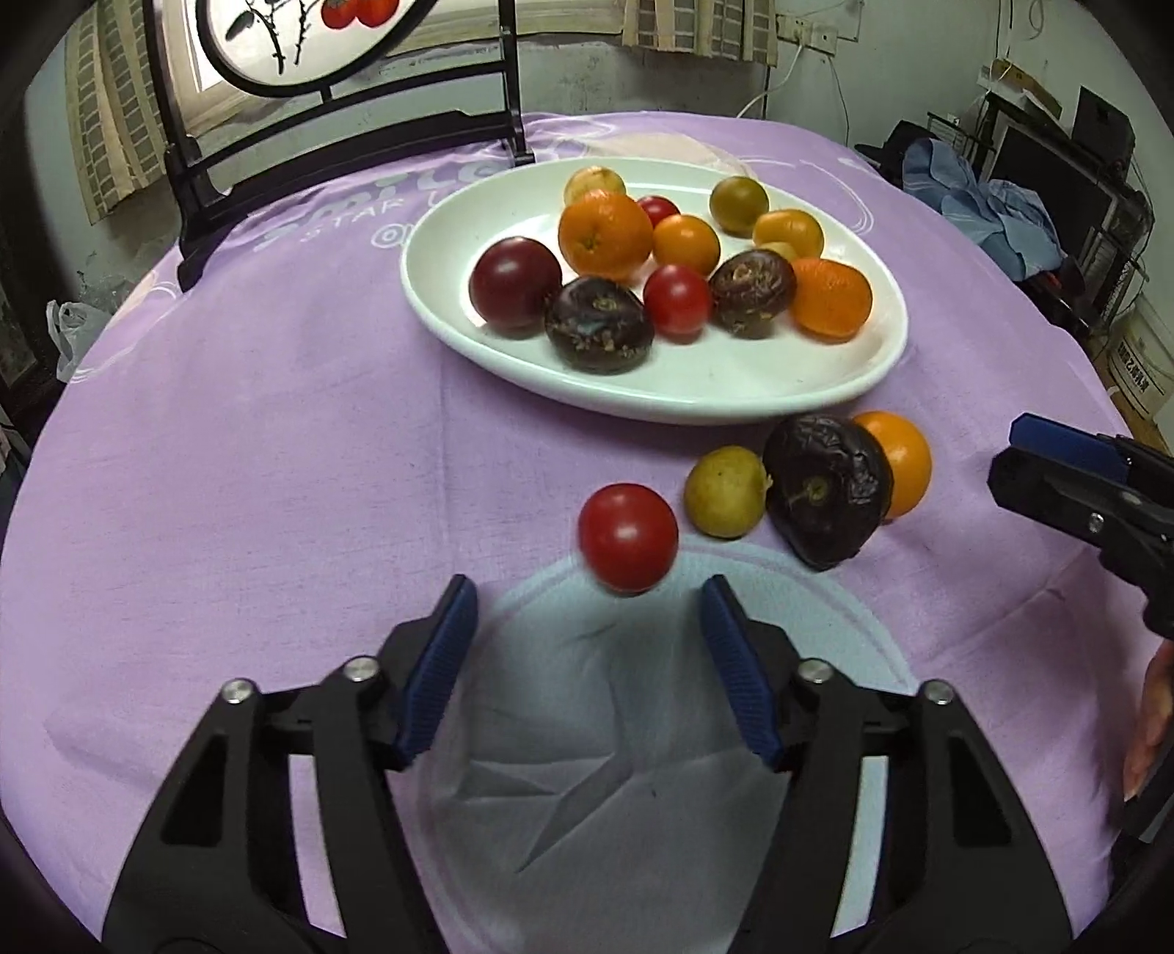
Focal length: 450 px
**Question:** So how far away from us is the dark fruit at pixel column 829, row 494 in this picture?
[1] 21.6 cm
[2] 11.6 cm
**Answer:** [2]

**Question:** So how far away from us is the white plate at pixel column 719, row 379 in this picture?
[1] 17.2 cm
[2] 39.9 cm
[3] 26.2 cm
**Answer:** [1]

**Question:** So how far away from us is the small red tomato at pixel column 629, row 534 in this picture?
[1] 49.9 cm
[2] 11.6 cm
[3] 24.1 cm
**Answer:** [2]

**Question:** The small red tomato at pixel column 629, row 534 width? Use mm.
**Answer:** 27 mm

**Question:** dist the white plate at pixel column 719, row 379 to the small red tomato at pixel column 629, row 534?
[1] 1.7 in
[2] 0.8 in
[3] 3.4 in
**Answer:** [3]

